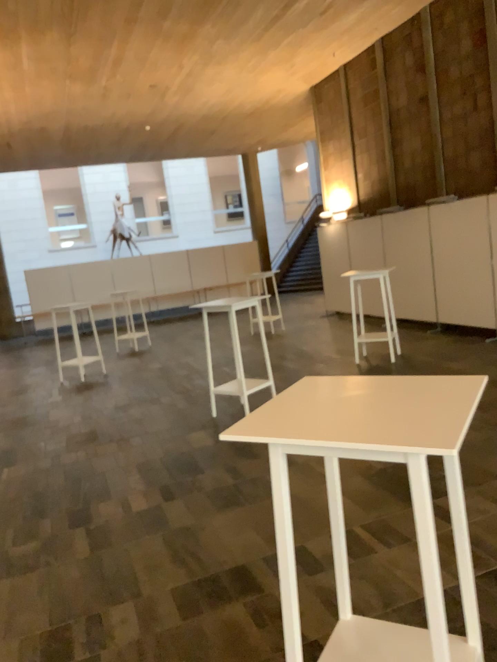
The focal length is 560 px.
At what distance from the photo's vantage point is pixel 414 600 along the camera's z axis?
2.50 metres

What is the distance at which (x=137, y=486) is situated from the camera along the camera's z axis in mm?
4152

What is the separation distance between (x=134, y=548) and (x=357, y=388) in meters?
2.19

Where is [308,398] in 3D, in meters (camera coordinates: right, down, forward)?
(0.18, 0.22, 1.66)

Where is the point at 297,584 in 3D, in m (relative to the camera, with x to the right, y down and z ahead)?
(0.23, 1.19, 2.55)

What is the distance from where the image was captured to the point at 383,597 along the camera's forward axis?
2.51 metres

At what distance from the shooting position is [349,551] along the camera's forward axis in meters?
2.87

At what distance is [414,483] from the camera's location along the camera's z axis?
133cm

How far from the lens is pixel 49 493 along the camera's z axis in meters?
4.25

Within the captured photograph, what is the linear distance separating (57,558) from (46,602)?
1.47ft

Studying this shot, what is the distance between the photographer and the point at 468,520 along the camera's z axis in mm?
2932

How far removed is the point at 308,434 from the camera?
1370 mm

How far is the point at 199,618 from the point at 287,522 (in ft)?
4.57

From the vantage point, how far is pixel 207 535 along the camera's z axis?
10.8 feet

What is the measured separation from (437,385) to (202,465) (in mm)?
3041

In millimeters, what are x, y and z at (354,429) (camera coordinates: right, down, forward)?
(267, 262, 1384)
